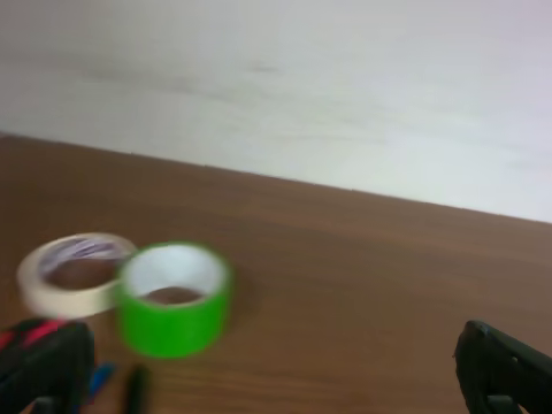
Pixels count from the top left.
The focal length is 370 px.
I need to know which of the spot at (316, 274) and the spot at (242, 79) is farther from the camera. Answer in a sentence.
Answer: Of the spot at (316, 274) and the spot at (242, 79), the one farther from the camera is the spot at (242, 79).
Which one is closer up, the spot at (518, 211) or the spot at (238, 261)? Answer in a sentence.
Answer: Depth-wise, of the spot at (518, 211) and the spot at (238, 261), the nearer is the spot at (238, 261).
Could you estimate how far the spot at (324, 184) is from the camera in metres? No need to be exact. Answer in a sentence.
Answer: Looking through the camera, the spot at (324, 184) is about 0.65 m away.
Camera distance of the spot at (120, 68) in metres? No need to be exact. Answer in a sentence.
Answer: The spot at (120, 68) lies at roughly 0.57 m from the camera.
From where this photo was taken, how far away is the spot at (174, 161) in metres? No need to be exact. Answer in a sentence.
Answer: The distance between the lens and the spot at (174, 161) is 0.63 m.
